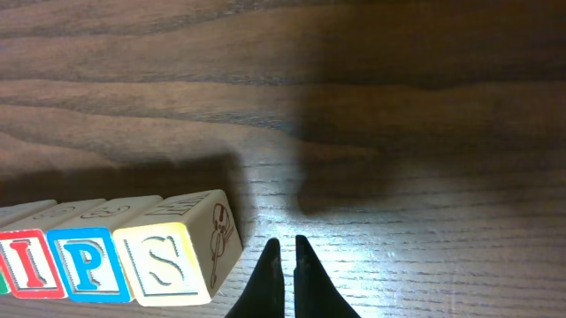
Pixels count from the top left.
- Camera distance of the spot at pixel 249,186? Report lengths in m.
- 0.113 meters
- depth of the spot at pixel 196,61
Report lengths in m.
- 0.106 meters
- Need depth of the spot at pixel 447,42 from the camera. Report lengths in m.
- 0.086 meters
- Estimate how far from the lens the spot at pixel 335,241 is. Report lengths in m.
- 0.109 meters
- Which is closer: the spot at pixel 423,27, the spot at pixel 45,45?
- the spot at pixel 423,27
